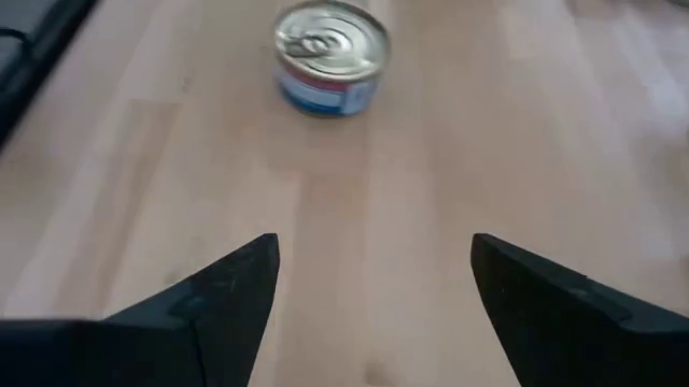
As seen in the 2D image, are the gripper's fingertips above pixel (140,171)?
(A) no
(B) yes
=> (A)
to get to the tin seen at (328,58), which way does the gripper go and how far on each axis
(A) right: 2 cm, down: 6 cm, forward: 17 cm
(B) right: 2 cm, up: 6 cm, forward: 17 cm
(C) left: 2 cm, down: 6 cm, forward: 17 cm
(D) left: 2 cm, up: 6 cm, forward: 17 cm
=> (D)
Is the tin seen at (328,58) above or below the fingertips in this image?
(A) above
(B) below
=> (A)
